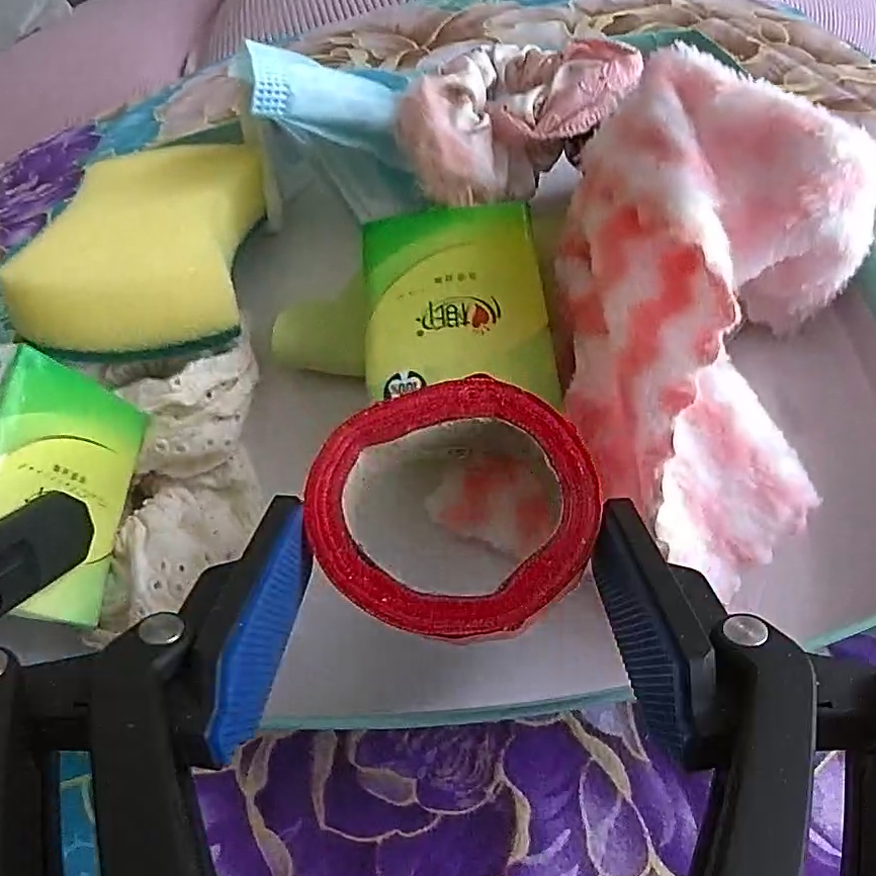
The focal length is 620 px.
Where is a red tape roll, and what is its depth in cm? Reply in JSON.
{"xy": [560, 560], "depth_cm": 10.7}
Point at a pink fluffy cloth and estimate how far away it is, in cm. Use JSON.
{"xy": [723, 199], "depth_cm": 12.2}
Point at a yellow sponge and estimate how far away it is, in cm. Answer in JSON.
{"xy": [133, 264], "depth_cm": 15.5}
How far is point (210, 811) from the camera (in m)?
0.12
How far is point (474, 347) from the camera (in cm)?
15.1
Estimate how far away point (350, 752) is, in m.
0.13
